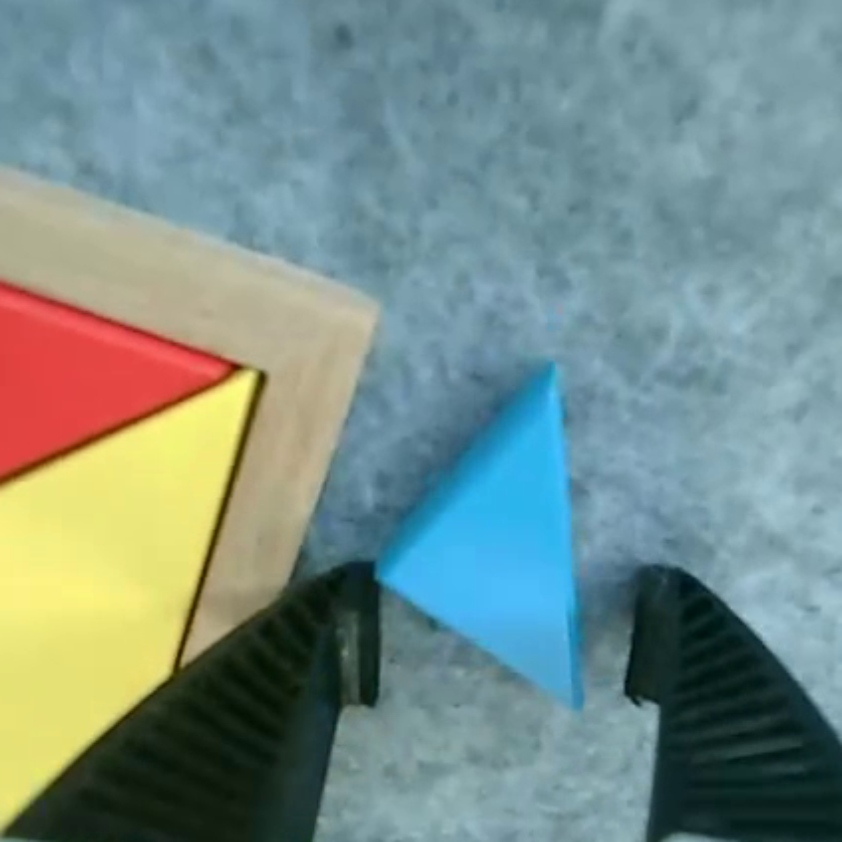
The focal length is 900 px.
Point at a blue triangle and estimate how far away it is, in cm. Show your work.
Pixel: (500, 536)
Edges: (385, 550), (571, 535)
Apparent span = √((571 − 385)² + (550 − 535)²) = 187 px
Actual span ≈ 2.3 cm
Depth = focal length × actual span ÷ apparent span = 900 × 2.3 ÷ 187 = 11.1 cm
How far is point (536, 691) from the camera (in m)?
0.13
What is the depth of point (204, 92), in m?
0.10
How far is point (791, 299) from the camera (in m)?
0.10
